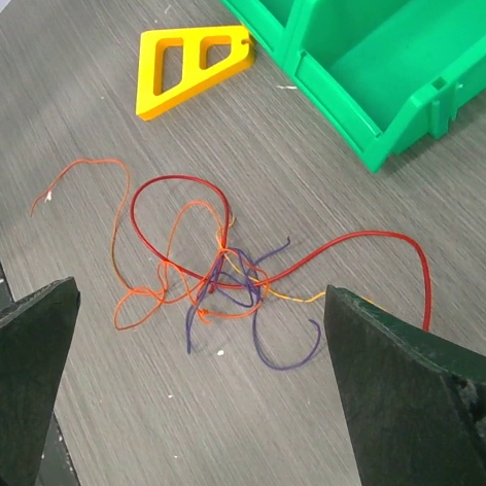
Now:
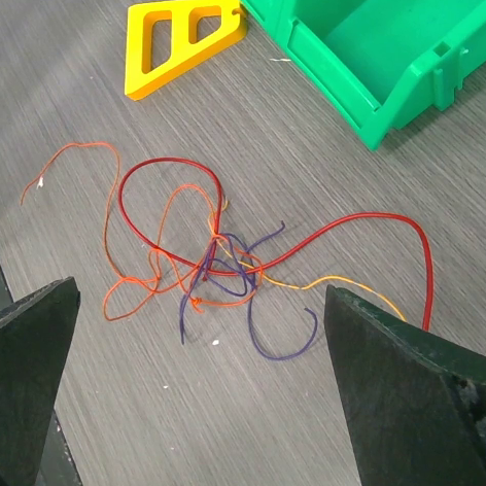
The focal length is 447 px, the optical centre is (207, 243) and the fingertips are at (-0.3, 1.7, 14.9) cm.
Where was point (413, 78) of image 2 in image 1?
[413, 108]
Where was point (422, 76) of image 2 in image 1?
[421, 107]
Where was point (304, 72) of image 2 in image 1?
[309, 99]
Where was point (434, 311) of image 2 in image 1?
[431, 322]
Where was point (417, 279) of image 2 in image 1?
[414, 293]
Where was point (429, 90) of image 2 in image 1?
[427, 119]
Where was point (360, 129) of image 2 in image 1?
[363, 153]
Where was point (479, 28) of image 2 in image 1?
[472, 65]
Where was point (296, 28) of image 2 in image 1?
[303, 59]
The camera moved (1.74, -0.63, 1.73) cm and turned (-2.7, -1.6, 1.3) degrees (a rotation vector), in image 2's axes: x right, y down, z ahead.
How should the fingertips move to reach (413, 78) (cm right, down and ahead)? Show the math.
Same point in image 1: (413, 108)
Lens distortion: small, but the point shifts too little to triangulate reliably
Depth ~ 24.4 cm
Right of the camera ~ 11.4 cm
Down from the camera ~ -9.1 cm
Offset = (right, down, depth) - fingertips = (11.4, -9.1, 24.4) - (-0.3, 1.7, 14.9) = (11.7, -10.8, 9.5) cm
Between the fingers? no
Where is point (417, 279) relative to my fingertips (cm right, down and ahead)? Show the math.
Same point in image 1: (414, 293)
Lens distortion: small, but the point shifts too little to triangulate reliably
Depth ~ 29.9 cm
Right of the camera ~ 14.2 cm
Down from the camera ~ 2.4 cm
Offset = (right, down, depth) - fingertips = (14.2, 2.4, 29.9) - (-0.3, 1.7, 14.9) = (14.5, 0.7, 15.0) cm
Between the fingers? no
